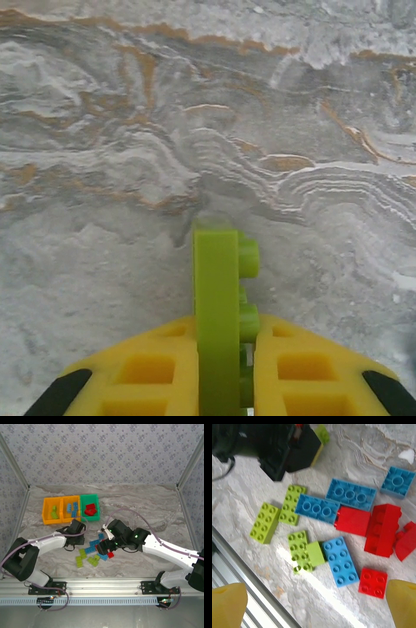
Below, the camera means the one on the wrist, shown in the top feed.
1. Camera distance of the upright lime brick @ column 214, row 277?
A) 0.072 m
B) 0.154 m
A
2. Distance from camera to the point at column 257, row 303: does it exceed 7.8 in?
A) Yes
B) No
B
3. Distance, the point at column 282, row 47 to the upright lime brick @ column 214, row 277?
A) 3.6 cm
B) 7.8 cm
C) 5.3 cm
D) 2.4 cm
B
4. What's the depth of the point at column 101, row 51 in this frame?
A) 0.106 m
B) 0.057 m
A
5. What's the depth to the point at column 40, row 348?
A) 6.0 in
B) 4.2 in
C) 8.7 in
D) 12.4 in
B
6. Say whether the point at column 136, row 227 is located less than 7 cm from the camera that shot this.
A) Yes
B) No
B
